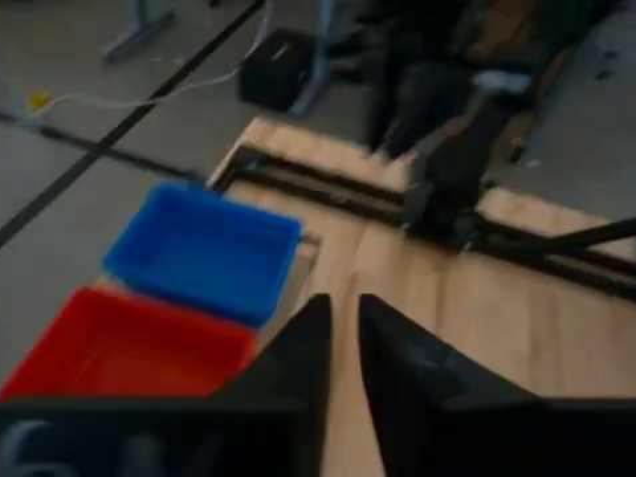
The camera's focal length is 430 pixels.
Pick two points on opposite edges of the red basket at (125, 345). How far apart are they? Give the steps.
True size: about 15.8 cm
Opposite edges: (36, 343), (252, 339)
Size in the image = sqrt((252 - 36)^2 + (343 - 339)^2) = 216 px
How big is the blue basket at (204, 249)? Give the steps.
True size: about 15.2 cm
Opposite edges: (128, 226), (285, 277)
Size in the image = sqrt((285 - 128)^2 + (277 - 226)^2) = 165 px
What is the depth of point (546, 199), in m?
2.158
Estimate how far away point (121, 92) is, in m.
2.345
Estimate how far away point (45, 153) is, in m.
1.965
